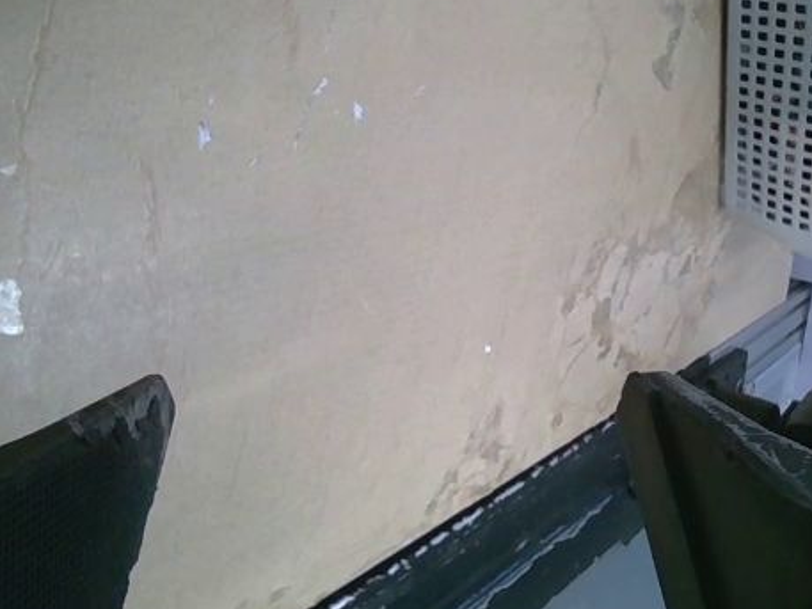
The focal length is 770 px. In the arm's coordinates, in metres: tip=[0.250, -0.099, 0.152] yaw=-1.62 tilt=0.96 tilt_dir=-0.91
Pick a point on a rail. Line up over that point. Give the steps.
Rail: pixel (485, 533)
Going straight down, the gripper lands at: (86, 258)
Error right in the image ≈ 0.216 m
Error up in the image ≈ -0.213 m
Image right, in the arm's axes = (cos(yaw), sin(yaw)) = (cos(-1.62), sin(-1.62)) = (-0.049, -0.999)
Image up, in the arm's axes = (-sin(yaw), cos(yaw)) = (0.999, -0.049)
Move = error right × image right + error up × image up = 0.216 × (-0.049, -0.999) + (-0.213) × (0.999, -0.049) = (-0.223, -0.205) m
Target = tip + move = (0.250, -0.099) + (-0.223, -0.205) = (0.027, -0.304) m
Length of the move = √((-0.223)² + (-0.205)²) = 0.303 m
Already lined up (within 0.02 m)? 0.303 ≥ 0.02, so no
